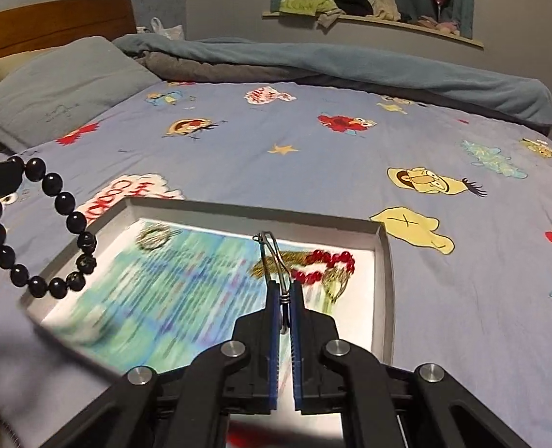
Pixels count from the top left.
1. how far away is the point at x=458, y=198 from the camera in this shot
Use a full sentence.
Along the camera's viewing axis, the point at x=458, y=198 is 36.4 cm out.
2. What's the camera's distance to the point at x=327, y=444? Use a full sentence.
The point at x=327, y=444 sits 14.0 cm from the camera.
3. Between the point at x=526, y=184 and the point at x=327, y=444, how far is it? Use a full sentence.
The segment joining the point at x=327, y=444 and the point at x=526, y=184 has a length of 53.7 cm.
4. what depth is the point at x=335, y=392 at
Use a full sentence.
Seen from the camera, the point at x=335, y=392 lies at a depth of 6.8 cm.
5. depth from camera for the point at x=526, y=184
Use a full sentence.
The distance from the camera to the point at x=526, y=184 is 39.7 cm.
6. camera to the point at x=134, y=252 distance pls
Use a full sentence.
Relative to the camera, the point at x=134, y=252 sits at a depth of 29.2 cm.
